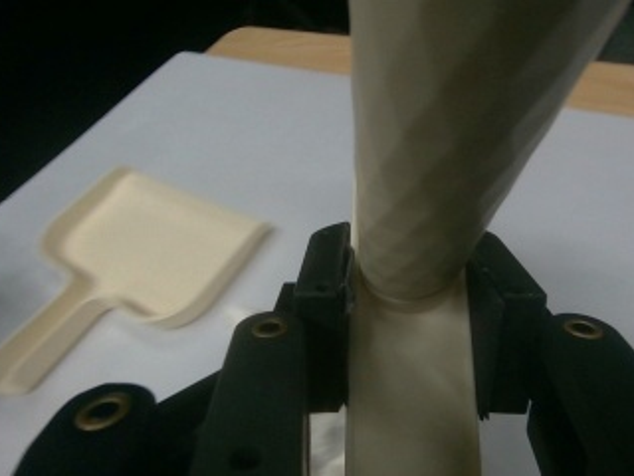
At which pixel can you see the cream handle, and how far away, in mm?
(415, 258), 71 mm

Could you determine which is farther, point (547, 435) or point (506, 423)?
point (506, 423)

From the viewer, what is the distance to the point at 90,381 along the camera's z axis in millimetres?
285

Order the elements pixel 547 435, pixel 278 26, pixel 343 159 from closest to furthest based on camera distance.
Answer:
pixel 547 435 < pixel 343 159 < pixel 278 26

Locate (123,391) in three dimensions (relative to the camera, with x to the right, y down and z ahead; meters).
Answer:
(-0.028, 0.022, 0.065)

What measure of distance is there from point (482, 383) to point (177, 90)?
1.582 feet

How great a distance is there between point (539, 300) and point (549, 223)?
0.220 metres

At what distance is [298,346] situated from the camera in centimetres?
6.9

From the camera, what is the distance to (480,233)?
69 mm

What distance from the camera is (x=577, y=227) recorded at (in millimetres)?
254

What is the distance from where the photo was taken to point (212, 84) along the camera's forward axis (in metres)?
0.471

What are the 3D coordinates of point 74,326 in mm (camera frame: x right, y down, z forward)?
(-161, 59, 303)

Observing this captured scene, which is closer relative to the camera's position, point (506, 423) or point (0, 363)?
point (506, 423)

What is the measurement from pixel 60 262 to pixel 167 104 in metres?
0.206

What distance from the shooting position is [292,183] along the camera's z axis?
1.134 feet

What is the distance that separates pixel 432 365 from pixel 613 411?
0.032 m

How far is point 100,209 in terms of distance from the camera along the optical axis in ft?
1.263

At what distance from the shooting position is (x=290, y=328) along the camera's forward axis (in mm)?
73
